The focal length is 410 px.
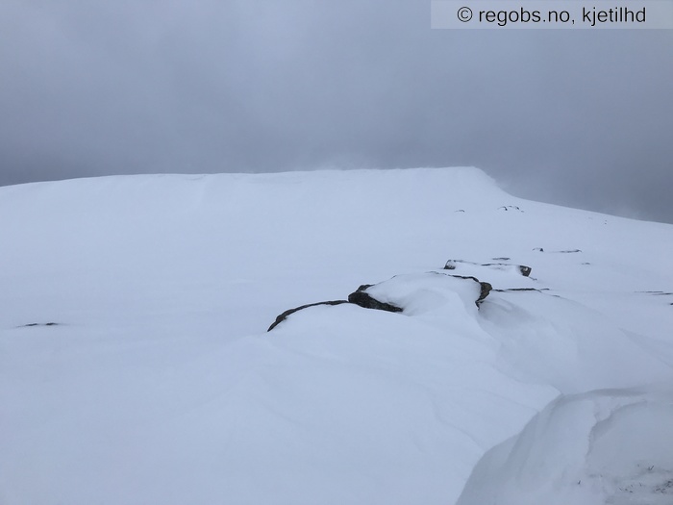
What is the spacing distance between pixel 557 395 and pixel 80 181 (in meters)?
28.2

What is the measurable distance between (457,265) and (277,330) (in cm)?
614

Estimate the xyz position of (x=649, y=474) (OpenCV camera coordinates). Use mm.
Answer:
(1863, 1322, 2463)

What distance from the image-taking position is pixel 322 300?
6273 mm

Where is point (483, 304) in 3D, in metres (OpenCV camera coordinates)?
(1.73, 0.61, 4.88)

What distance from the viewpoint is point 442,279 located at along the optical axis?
5234mm

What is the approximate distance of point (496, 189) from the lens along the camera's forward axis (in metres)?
31.1

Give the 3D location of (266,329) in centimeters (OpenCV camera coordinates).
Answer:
(-80, 89, 476)

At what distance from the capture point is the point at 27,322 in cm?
498

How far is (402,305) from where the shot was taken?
467 centimetres

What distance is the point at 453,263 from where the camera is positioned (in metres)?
9.03

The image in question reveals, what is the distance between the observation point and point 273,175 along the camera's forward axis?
29969mm

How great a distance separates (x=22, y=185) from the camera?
23.5 meters

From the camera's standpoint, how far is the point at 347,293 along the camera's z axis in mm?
6773
